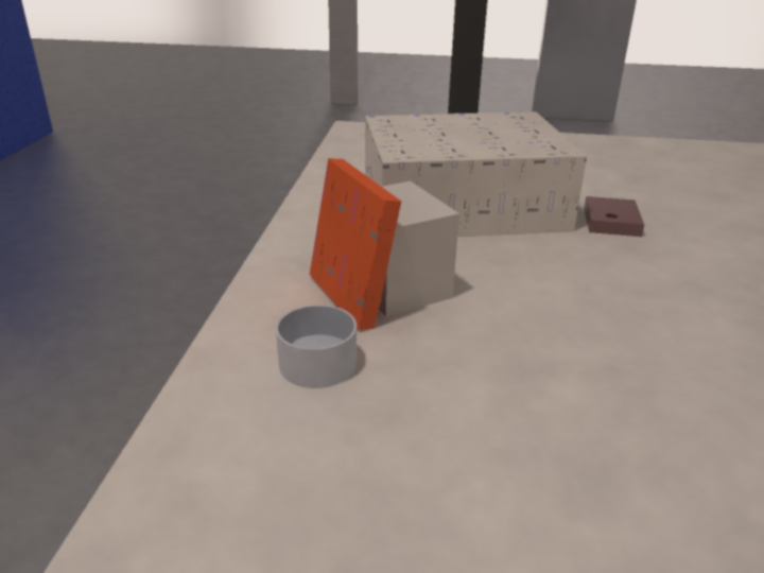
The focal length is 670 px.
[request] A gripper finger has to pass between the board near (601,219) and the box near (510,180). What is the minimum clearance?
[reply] Around 1.7cm.
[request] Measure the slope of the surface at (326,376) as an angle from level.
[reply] Around 90 deg.
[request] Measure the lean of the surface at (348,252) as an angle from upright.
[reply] Around 12 deg.
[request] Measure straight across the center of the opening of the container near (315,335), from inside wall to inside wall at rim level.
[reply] Around 6.2cm.
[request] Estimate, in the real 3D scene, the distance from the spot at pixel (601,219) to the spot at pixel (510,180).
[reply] Around 12.6cm.
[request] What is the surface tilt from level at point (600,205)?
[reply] Around 0 deg.
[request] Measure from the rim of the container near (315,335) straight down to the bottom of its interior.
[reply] Around 3.0cm.
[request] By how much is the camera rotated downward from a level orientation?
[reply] Around 30 deg.
